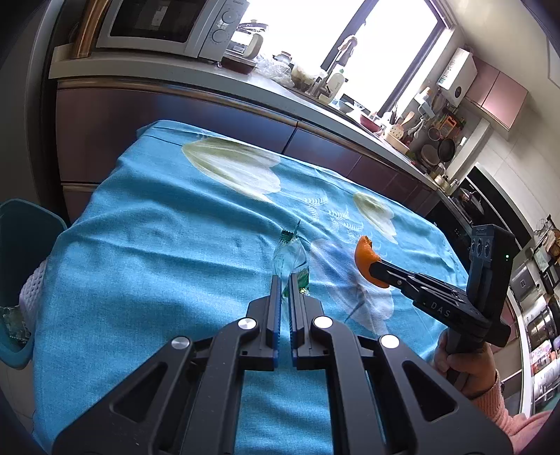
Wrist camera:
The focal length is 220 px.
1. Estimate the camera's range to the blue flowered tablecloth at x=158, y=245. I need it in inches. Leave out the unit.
6.4
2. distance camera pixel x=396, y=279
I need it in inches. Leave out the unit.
7.7
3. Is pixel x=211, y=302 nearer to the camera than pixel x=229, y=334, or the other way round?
pixel x=229, y=334
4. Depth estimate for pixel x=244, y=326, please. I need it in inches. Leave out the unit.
3.0
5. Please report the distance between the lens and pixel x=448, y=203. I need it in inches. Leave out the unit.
49.6
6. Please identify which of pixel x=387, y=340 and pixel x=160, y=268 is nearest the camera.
pixel x=387, y=340
